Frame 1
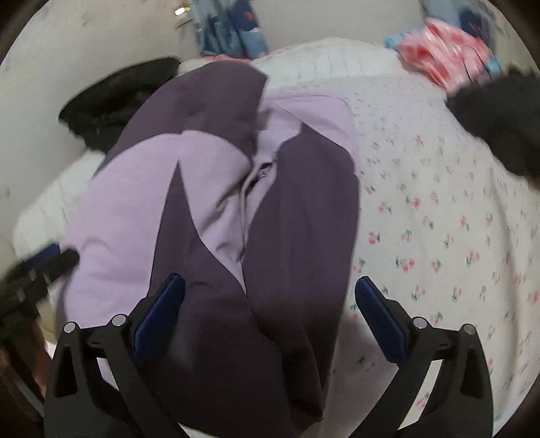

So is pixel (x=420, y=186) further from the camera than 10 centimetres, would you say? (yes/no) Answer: yes
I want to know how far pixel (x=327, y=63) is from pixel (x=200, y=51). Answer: 70.6 centimetres
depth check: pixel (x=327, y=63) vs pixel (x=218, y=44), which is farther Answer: pixel (x=218, y=44)
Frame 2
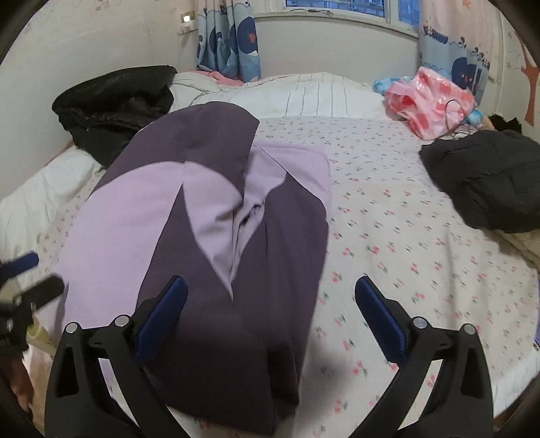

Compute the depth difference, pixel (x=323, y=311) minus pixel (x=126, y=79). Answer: -25.0 centimetres
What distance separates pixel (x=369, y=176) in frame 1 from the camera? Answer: 23.4 centimetres
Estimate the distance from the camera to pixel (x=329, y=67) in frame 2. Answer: 81.7 centimetres
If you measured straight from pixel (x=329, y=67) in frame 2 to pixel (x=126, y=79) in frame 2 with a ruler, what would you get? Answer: 92.9 centimetres
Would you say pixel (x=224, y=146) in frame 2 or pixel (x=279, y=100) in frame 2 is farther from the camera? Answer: pixel (x=279, y=100) in frame 2
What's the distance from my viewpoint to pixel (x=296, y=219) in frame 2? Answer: 18.8 centimetres
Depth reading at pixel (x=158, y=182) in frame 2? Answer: 15.1 centimetres
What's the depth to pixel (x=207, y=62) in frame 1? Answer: 73.6 centimetres
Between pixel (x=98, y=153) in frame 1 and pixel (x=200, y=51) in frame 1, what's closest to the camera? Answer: pixel (x=98, y=153) in frame 1
